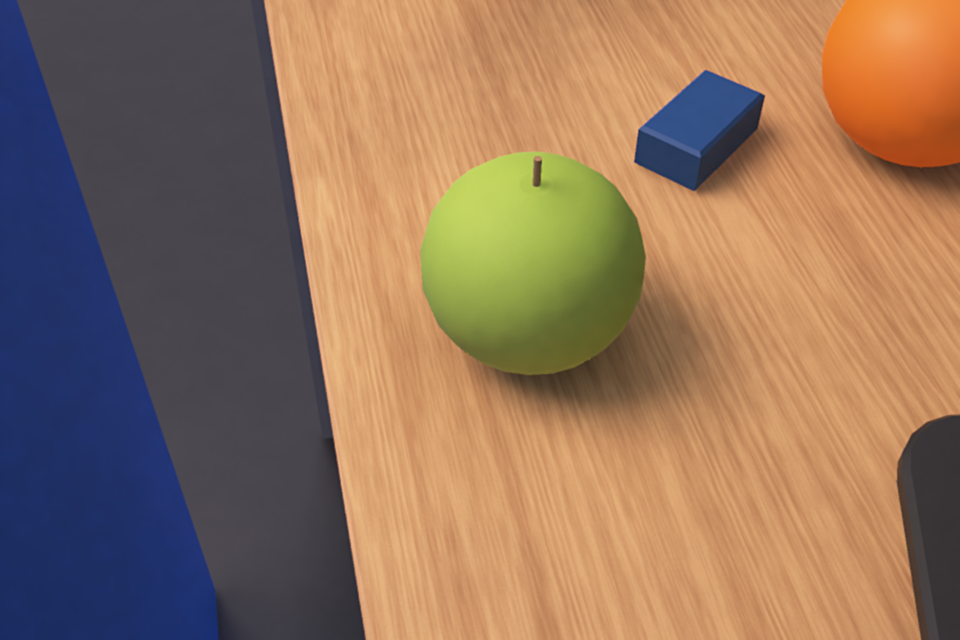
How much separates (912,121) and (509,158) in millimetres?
162

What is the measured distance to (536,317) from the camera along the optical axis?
1.116 ft

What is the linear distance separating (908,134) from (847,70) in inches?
1.31

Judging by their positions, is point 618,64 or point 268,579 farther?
point 268,579

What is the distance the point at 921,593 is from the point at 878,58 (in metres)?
0.20

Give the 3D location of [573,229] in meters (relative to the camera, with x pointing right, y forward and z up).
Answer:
(0.028, 0.340, 0.027)

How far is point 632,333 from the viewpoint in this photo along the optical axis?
397 millimetres

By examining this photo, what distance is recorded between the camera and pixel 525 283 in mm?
337

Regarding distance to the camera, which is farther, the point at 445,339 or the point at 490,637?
the point at 445,339

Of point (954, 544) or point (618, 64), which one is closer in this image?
point (954, 544)

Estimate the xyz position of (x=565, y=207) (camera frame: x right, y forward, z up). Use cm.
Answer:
(2.6, 34.2, 3.4)

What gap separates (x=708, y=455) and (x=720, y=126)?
146 millimetres

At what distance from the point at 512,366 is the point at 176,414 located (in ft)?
3.76

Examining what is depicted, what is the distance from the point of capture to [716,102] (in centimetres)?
45.5

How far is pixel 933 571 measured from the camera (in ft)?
1.06

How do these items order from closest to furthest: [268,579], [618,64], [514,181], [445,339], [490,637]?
[490,637], [514,181], [445,339], [618,64], [268,579]

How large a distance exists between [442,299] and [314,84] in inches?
7.16

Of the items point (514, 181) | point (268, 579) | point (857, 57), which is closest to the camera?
point (514, 181)

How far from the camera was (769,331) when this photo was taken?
39.8 centimetres

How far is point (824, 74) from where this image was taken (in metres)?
0.45

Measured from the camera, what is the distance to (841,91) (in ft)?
1.42

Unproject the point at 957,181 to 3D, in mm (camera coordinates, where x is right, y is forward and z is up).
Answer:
(191, 453, 55)

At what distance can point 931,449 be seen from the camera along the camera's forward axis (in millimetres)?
352
